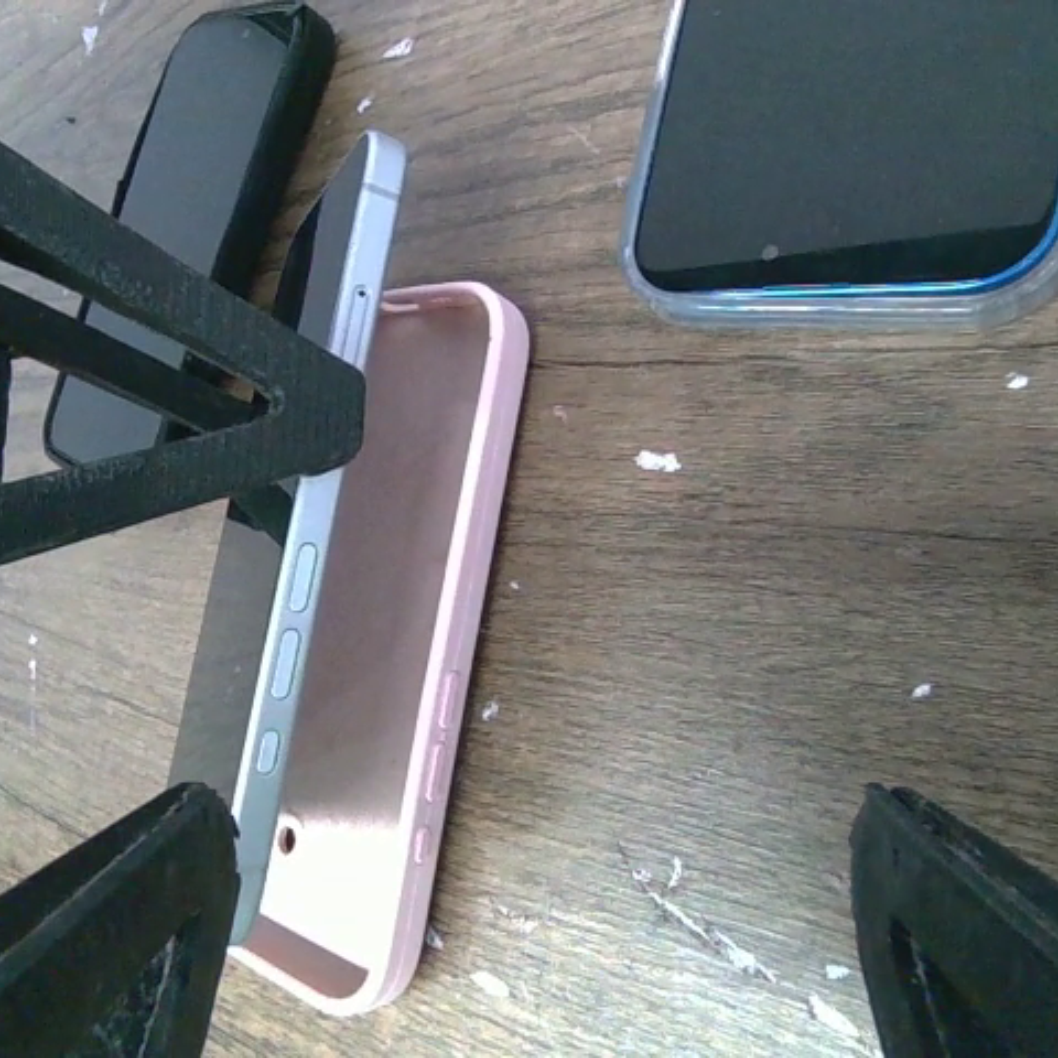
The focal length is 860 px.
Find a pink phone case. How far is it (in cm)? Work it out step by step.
Position in the image: (340, 931)
Edge pixels: (314, 1005), (480, 285)
Size in pixels = √((480 − 314)² + (1005 − 285)²) = 739 px
True size ≈ 15.3 cm
Depth = focal length × true size / size in pixels = 860 × 15.3 / 739 = 17.8 cm
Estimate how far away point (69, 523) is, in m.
0.114
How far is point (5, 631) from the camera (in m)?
0.294
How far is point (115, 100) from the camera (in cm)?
32.3
